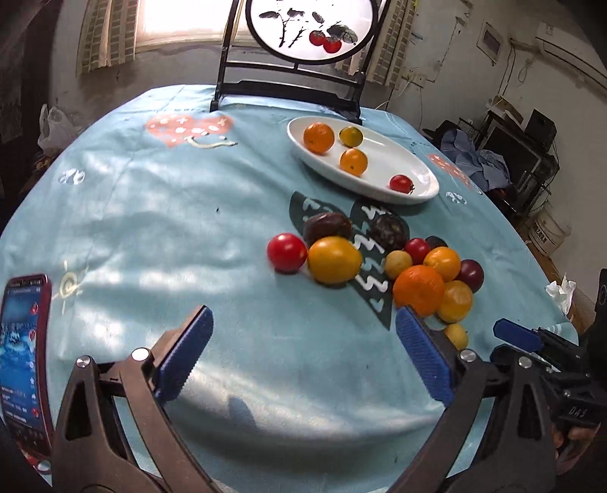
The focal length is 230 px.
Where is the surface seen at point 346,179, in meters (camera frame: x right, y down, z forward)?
(0.048, -0.068, 0.251)

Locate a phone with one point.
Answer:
(25, 360)

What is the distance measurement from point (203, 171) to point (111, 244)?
13.4 cm

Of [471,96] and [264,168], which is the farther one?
[471,96]

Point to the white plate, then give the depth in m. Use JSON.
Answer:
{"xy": [421, 178], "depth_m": 0.357}

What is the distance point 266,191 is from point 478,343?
0.909ft

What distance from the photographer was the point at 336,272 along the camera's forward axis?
16.8 cm

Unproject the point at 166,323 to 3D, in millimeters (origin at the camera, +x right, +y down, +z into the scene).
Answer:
(-91, 55, 129)

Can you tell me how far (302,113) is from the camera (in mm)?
490

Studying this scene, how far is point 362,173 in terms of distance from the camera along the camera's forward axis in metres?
0.30

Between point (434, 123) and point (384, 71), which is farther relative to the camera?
point (434, 123)

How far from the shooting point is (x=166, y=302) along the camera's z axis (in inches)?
5.45

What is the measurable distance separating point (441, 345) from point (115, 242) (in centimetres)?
23.6

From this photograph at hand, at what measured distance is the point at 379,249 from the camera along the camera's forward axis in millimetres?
225

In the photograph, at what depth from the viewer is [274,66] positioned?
0.42 meters

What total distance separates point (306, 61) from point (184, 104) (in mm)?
299

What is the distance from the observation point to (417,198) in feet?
0.84

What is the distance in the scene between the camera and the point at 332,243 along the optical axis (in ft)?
0.56
